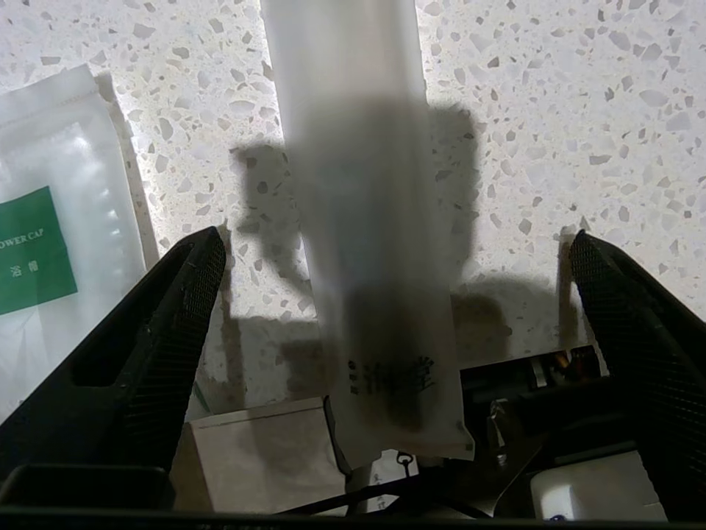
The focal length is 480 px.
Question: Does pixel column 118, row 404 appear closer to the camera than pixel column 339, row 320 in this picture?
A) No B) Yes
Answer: B

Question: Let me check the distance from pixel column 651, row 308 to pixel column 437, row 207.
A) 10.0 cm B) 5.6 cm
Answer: B

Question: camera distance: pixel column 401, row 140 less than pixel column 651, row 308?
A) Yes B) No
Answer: B

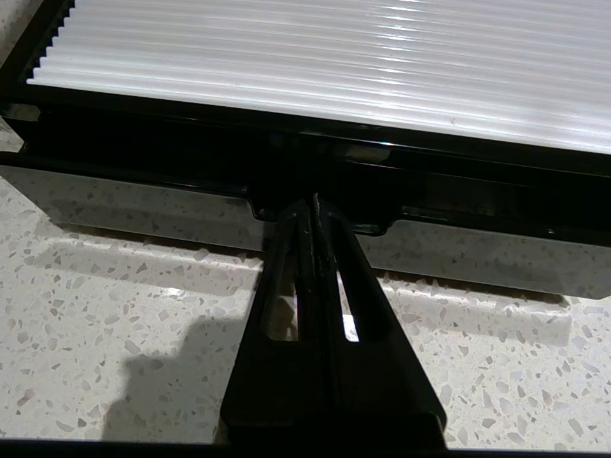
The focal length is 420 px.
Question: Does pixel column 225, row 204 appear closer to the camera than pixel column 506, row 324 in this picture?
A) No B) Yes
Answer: B

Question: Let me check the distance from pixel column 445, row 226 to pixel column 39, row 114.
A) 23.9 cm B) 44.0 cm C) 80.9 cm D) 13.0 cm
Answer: D

